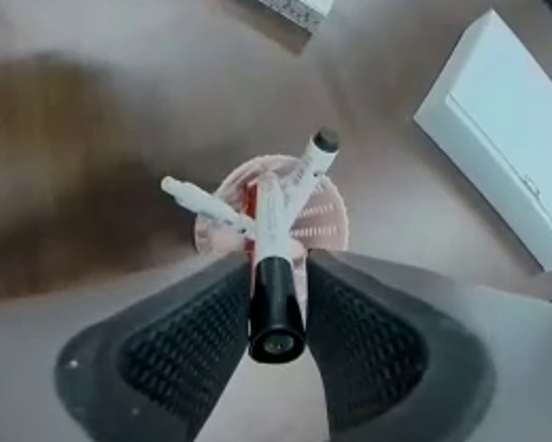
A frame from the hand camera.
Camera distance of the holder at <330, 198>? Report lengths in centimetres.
20.9 cm

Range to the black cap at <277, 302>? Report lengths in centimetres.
12.3 cm

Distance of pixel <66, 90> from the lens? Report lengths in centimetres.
24.1 cm

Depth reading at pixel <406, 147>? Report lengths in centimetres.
35.6 cm

